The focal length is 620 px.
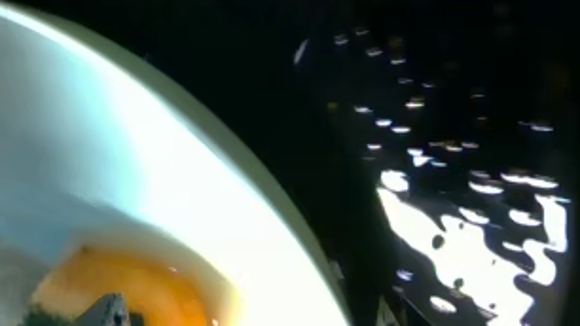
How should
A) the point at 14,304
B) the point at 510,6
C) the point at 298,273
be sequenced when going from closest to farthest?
the point at 510,6
the point at 298,273
the point at 14,304

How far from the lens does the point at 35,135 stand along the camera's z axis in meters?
0.128

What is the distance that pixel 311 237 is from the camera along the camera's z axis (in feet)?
0.387

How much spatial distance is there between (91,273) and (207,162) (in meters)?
0.040

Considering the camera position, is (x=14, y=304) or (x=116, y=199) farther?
(x=14, y=304)

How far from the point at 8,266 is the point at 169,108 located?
7.3cm

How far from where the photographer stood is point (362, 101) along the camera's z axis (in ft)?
0.373

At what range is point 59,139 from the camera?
0.416 ft

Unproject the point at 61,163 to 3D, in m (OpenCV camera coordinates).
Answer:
(-0.050, 0.000, 0.130)

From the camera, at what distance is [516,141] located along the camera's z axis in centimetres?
10.9

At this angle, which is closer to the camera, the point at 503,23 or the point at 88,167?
the point at 503,23

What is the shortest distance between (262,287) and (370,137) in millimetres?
37

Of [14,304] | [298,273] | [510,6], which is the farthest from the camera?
[14,304]

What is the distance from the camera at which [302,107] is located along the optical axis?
0.385 ft

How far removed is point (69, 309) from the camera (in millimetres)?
128

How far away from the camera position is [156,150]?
0.120 metres

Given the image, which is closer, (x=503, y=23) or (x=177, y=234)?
(x=503, y=23)

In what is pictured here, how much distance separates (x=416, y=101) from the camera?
0.364 ft

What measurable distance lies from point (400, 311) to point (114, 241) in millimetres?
72

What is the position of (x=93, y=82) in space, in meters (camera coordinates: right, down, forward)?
(-0.038, -0.015, 0.115)

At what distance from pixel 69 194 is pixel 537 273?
0.097 meters

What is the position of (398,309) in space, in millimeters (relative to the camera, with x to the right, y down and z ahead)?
(15, 21, 90)
